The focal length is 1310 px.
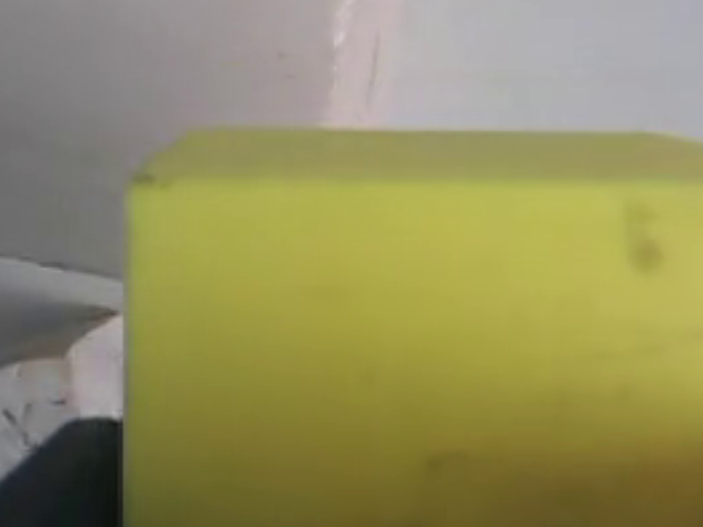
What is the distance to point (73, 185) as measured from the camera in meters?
0.215

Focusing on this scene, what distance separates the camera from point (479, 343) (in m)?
0.097

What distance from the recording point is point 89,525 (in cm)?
10.5

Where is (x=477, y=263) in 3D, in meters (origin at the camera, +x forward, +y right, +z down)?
(0.096, 0.009, 0.000)

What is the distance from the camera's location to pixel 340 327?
0.317 ft

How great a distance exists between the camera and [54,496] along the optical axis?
0.331 feet

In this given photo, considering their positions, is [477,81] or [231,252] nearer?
[231,252]

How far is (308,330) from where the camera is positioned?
97 millimetres

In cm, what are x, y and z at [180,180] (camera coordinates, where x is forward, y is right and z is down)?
(9.5, -1.2, -0.6)

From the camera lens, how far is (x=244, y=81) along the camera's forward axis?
20.8 centimetres

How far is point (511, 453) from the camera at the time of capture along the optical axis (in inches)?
3.88

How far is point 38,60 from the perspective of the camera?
0.697 ft

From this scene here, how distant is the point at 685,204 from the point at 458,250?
0.68 inches

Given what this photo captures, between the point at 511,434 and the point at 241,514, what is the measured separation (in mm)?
20

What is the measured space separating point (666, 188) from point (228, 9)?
12.4 centimetres

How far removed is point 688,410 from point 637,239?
1.4cm

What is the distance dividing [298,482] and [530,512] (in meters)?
0.017

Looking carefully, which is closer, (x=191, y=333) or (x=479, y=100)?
(x=191, y=333)

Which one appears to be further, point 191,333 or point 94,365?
point 94,365

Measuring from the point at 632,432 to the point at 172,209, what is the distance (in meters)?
0.038

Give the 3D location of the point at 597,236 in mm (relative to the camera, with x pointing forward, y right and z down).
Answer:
(96, 18, -2)
